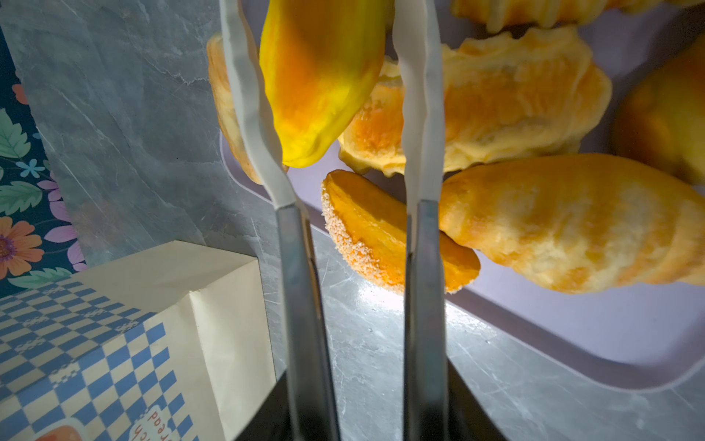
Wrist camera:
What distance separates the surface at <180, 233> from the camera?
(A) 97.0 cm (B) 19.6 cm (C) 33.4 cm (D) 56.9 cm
(C) 33.4 cm

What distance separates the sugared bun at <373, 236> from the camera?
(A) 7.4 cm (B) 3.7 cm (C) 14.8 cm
(C) 14.8 cm

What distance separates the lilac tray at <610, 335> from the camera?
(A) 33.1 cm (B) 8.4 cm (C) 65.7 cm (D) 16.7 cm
(D) 16.7 cm

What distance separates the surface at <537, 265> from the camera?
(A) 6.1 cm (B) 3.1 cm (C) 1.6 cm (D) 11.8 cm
(D) 11.8 cm

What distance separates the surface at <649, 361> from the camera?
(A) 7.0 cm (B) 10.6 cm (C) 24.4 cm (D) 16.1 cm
(D) 16.1 cm

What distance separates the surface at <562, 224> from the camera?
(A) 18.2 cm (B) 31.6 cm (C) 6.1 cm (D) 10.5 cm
(D) 10.5 cm

